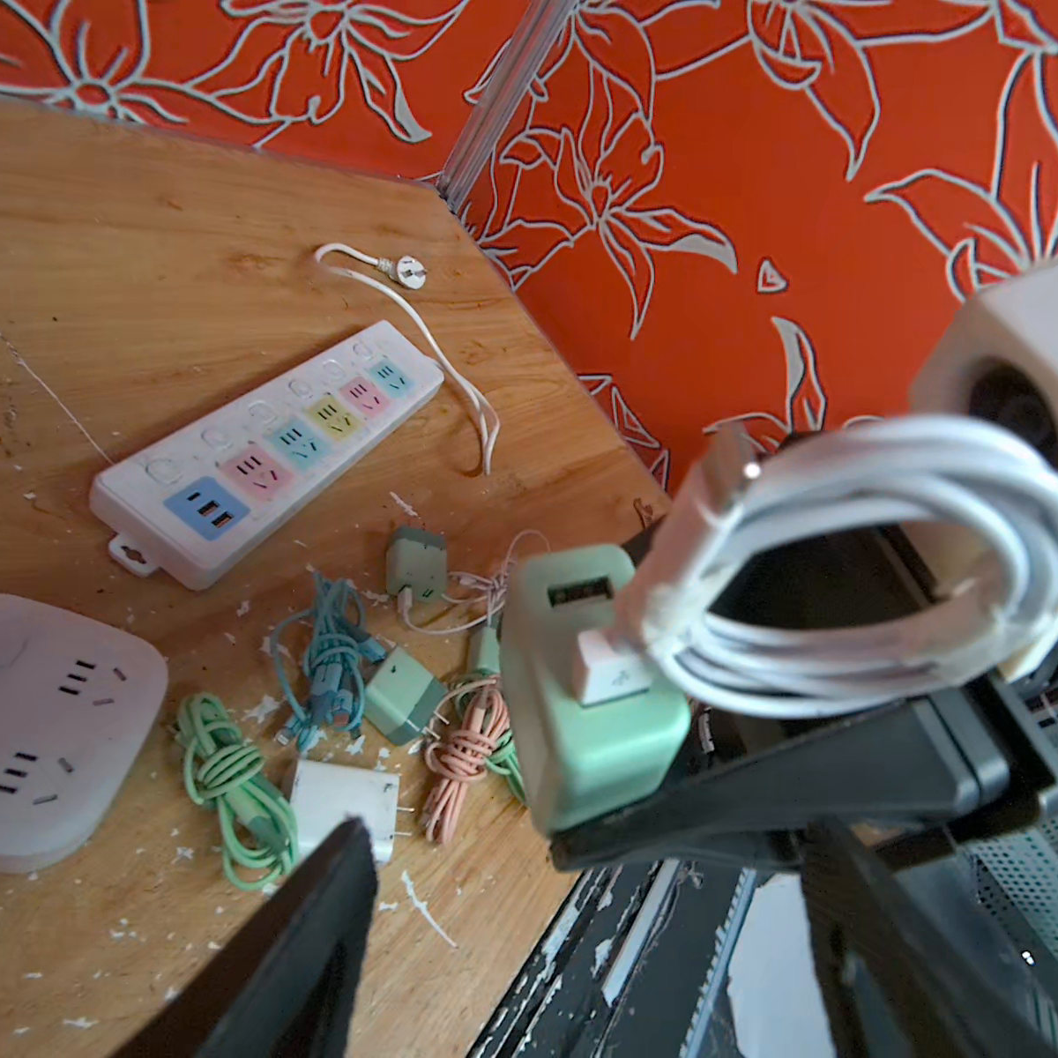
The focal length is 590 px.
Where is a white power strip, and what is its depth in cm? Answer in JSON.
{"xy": [195, 501], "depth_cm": 36.1}
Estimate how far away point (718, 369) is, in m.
0.811
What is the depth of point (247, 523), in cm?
37.5
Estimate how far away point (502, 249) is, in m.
0.926
